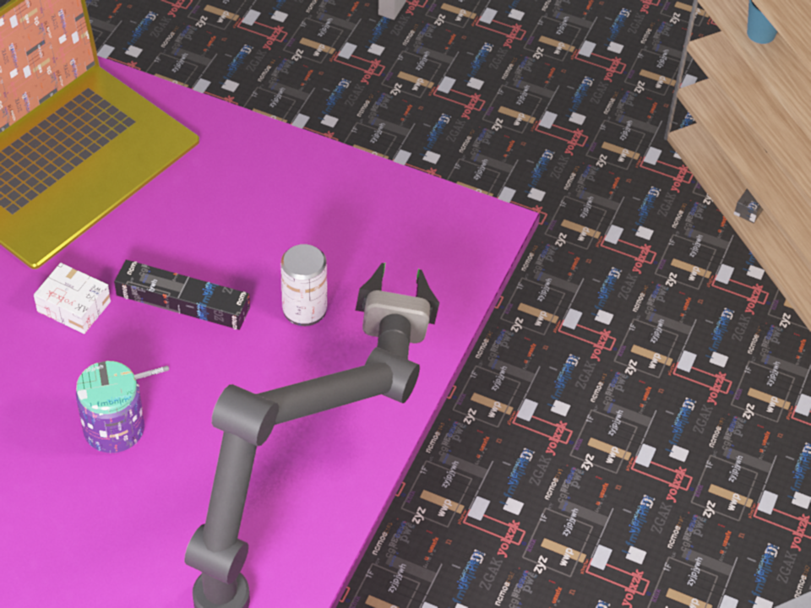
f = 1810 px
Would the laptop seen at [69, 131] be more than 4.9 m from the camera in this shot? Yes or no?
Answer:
no
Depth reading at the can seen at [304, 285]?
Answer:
2.60 m
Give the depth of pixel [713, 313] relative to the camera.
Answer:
3.49 m
